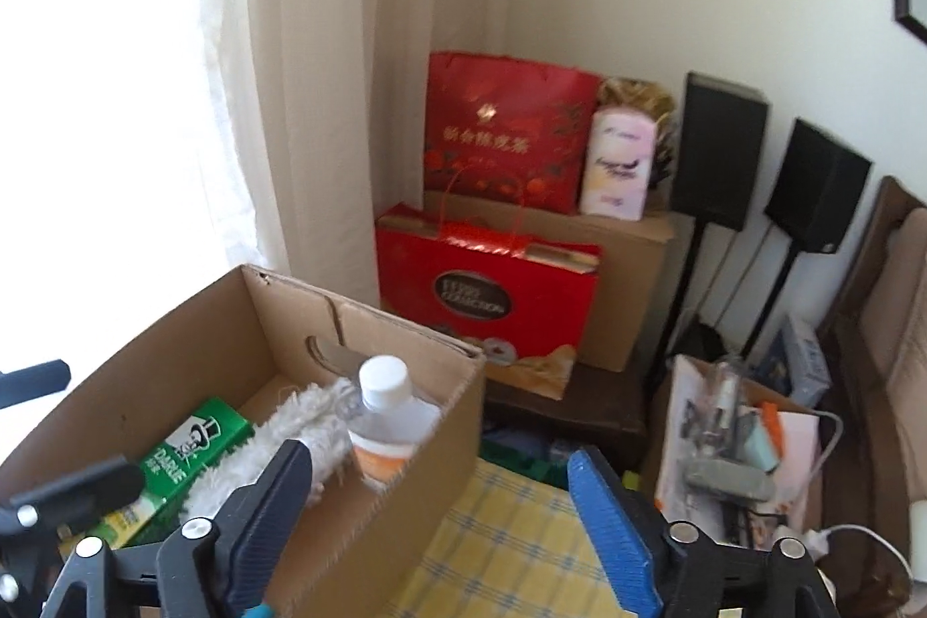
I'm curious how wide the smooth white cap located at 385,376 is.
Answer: Best guess: 29 mm.
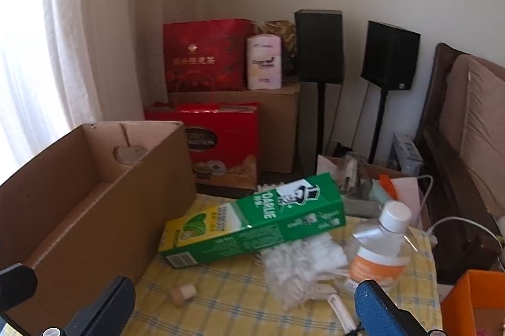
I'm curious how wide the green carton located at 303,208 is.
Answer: Best guess: 67 mm.
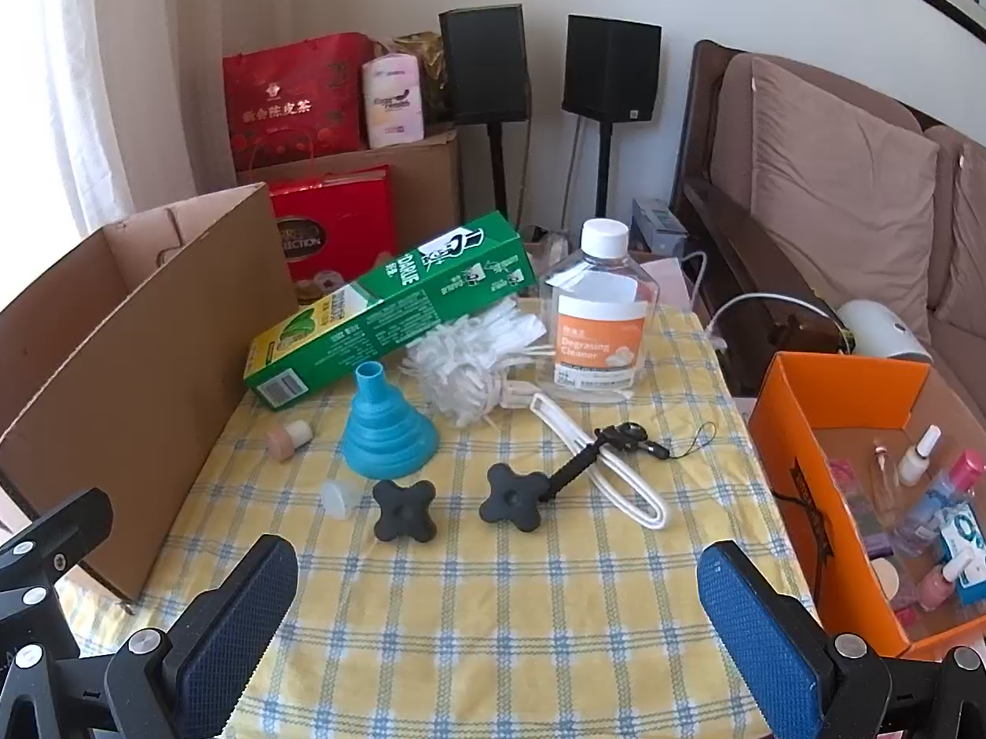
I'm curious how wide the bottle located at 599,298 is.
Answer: Best guess: 75 mm.
